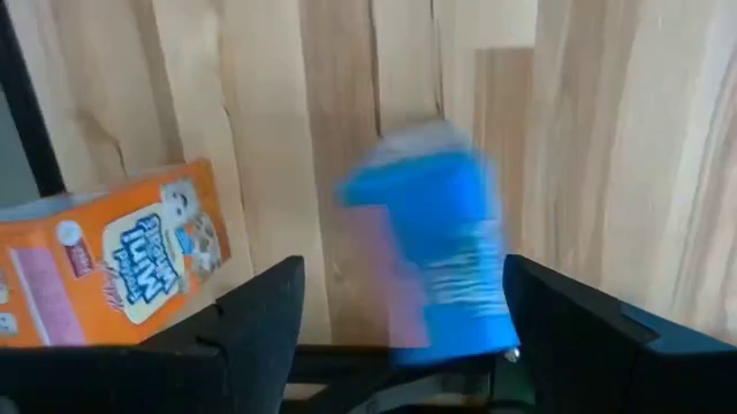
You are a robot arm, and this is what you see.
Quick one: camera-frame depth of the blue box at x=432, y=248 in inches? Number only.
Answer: 5.0
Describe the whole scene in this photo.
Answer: Two black gripper fingers reach in from the bottom over a light wood-grain surface, with a blurry blue box between them. An orange package with cartoon characters and blue lettering lies at the left. A dark edge runs along the upper left side of the photo.
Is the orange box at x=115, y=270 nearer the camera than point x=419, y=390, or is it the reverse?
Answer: orange box at x=115, y=270
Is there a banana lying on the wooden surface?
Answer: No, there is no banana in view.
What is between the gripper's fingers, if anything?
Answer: A blurry blue box
